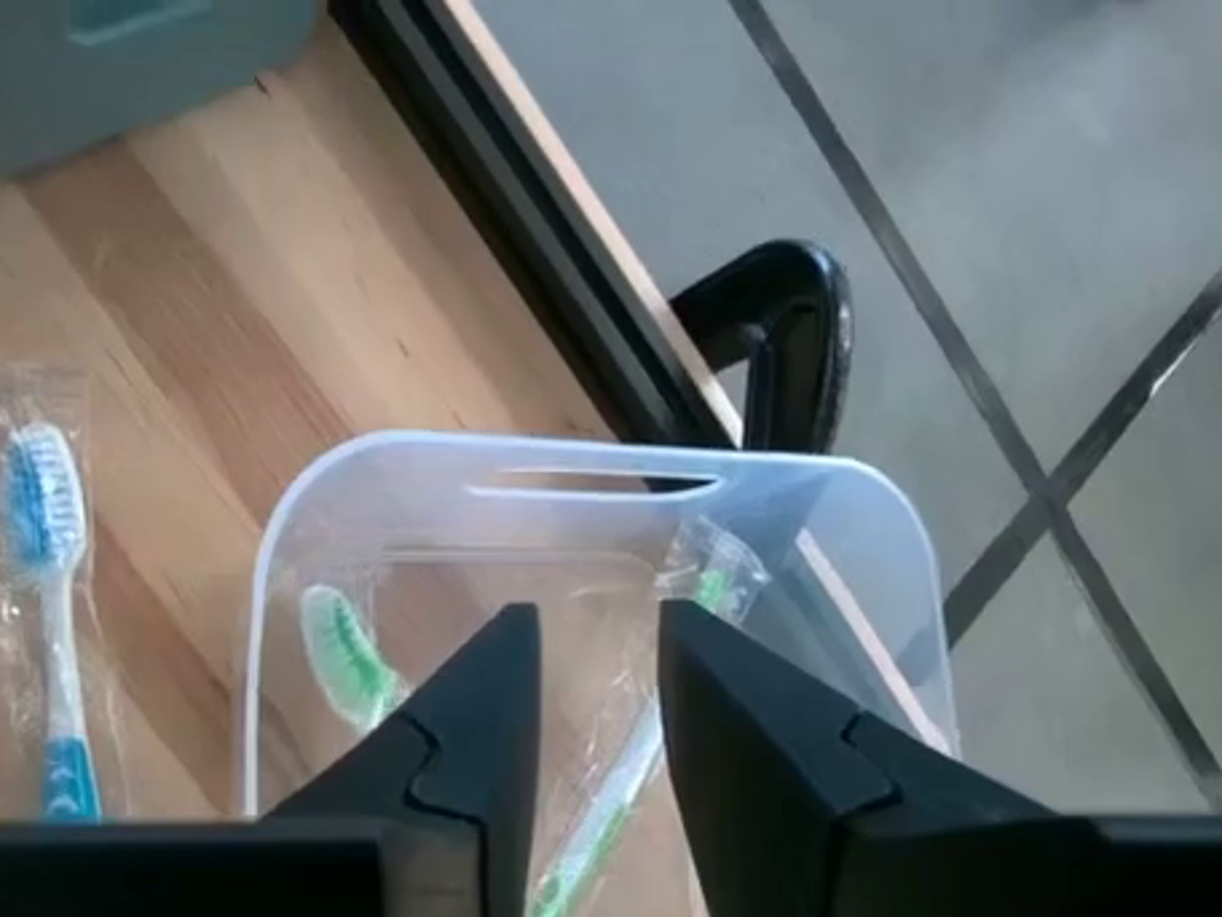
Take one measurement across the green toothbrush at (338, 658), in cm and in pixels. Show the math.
Real span ~ 1.5 cm
Edges: (314, 675), (371, 636)
Apparent span = sqrt((371 - 314)**2 + (675 - 636)**2) = 69 px
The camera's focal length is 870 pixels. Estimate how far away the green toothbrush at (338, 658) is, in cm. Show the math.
Distance = focal length * real span / apparent span = 870 * 1.5 / 69 = 18.9 cm
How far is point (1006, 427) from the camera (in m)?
1.669
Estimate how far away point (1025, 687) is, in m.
1.559
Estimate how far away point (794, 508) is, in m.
0.183
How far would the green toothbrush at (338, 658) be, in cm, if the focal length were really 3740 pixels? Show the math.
Distance = focal length * real span / apparent span = 3740 * 1.5 / 69 = 81.3 cm
